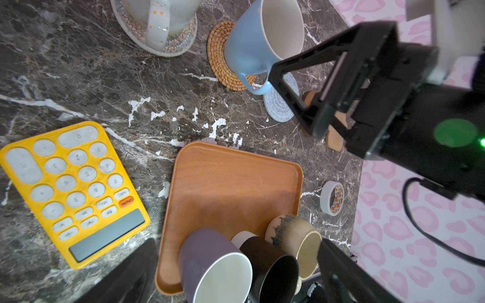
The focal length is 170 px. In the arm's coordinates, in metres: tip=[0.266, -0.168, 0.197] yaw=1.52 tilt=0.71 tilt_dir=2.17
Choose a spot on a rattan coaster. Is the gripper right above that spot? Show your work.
Rattan coaster: at (218, 60)
Where the gripper would land: (161, 182)
Gap right in the image ≈ 0.092 m
Gap up in the image ≈ 0.181 m
Image right, in the arm's axes = (cos(yaw), sin(yaw)) = (cos(1.52), sin(1.52)) = (0.051, 0.999)
Image up, in the arm's axes = (-sin(yaw), cos(yaw)) = (-0.999, 0.051)
Move = gap right · image right + gap up · image up = 0.092 · (0.051, 0.999) + 0.181 · (-0.999, 0.051) = (-0.176, 0.101) m
New position = tip + move = (0.266, -0.168) + (-0.176, 0.101) = (0.090, -0.067) m
Distance to move = √((-0.176)² + 0.101²) = 0.203 m
Lined up (within 0.02 m)? 0.203 ≥ 0.02, so no
